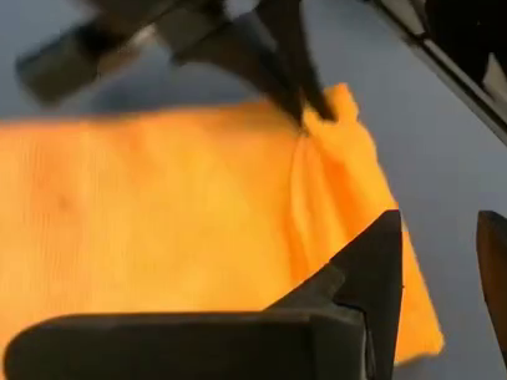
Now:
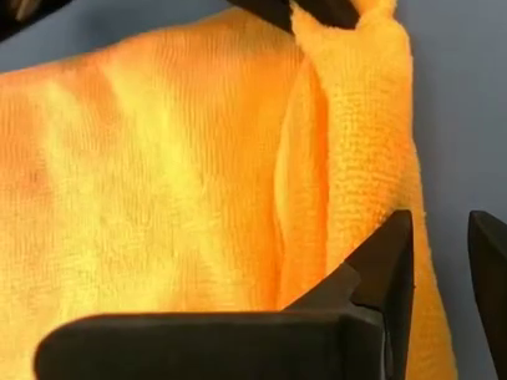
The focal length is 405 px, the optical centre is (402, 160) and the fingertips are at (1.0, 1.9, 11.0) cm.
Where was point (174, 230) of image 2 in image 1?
[202, 247]
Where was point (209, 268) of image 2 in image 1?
[232, 274]
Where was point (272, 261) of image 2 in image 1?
[293, 271]
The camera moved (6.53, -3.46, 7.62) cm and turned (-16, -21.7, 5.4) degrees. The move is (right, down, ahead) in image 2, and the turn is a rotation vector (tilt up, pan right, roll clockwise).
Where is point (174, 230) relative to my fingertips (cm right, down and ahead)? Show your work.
Same point in image 1: (202, 247)
Lens distortion: small
With the camera's turn undone = (202, 247) rotated by (16, 21.7, -5.4) degrees = (375, 138)
Shift in x = 375 − 174 = 201 px
Pixels from centre = 375 − 402 = -27 px
Depth = (focal length × move right − pixels from centre × move ahead) ÷ shift = (405 × 6.53 − (-27) × 7.62) ÷ 201 = (2644.65 − (-205.74)) ÷ 201 = 2850.39 ÷ 201 = 14.2 cm
Right of the camera = (x − centre x) × depth ÷ focal length = (174 − 402) × 14.2 ÷ 405 = -8.0 cm
Down from the camera = (y − centre y) × depth ÷ focal length = (230 − 160) × 14.2 ÷ 405 = 2.5 cm
From the fingertips = (right, down, depth) − fingertips = (-8.0, 2.5, 14.2) − (1.0, 1.9, 11.0) = (-9.0, 0.6, 3.2) cm
Between the fingers? no
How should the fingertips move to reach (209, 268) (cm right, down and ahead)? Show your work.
Same point in image 1: (232, 274)
Lens distortion: small
With the camera's turn undone = (232, 274) rotated by (16, 21.7, -5.4) degrees = (403, 160)
Shift in x = 403 − 209 = 194 px
Pixels from centre = 403 − 402 = 1 px
Depth = (focal length × move right − pixels from centre × move ahead) ÷ shift = (405 × 6.53 − 1 × 7.62) ÷ 194 = (2644.65 − 7.62) ÷ 194 = 2637.03 ÷ 194 = 13.6 cm
Right of the camera = (x − centre x) × depth ÷ focal length = (209 − 402) × 13.6 ÷ 405 = -6.5 cm
Down from the camera = (y − centre y) × depth ÷ focal length = (268 − 160) × 13.6 ÷ 405 = 3.6 cm
From the fingertips = (right, down, depth) − fingertips = (-6.5, 3.6, 13.6) − (1.0, 1.9, 11.0) = (-7.5, 1.7, 2.6) cm
Between the fingers? no
